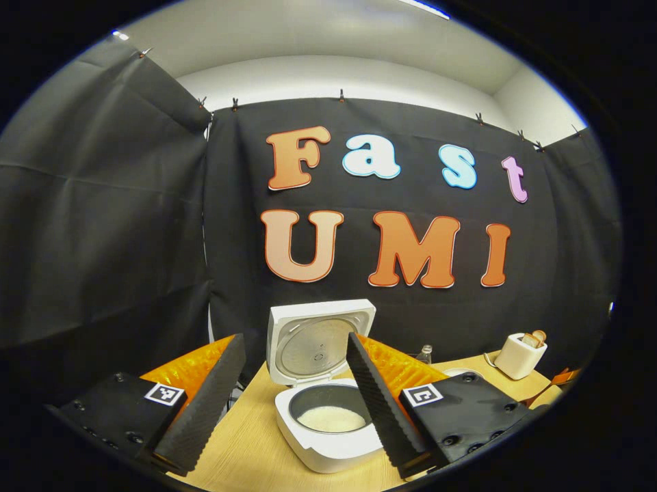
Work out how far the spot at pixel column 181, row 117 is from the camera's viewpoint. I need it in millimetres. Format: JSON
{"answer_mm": 658}
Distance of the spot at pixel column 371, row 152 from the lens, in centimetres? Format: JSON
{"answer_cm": 84.1}
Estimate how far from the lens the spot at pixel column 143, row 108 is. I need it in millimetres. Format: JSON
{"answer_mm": 415}
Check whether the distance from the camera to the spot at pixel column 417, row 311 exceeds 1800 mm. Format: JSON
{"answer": false}
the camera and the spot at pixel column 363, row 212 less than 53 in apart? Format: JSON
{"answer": true}
